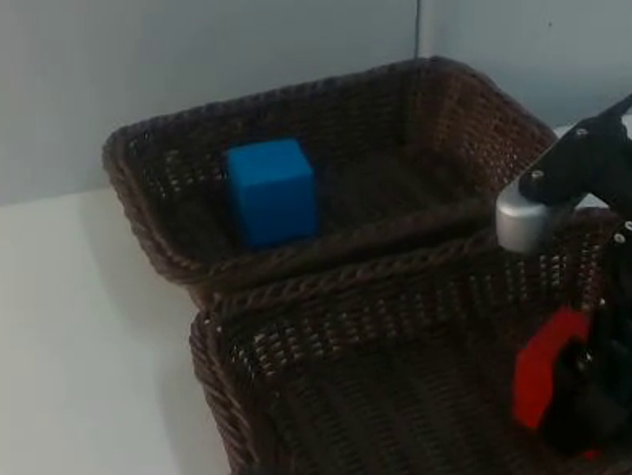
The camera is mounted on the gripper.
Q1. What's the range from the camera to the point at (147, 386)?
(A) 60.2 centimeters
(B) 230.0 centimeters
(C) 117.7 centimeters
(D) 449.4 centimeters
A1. A

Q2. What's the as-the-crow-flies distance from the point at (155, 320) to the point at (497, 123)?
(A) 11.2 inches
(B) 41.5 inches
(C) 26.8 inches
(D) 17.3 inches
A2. A

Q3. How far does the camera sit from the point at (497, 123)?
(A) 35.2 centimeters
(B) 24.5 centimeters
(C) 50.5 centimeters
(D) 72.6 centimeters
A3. D

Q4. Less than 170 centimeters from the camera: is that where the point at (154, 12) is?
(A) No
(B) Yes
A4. B

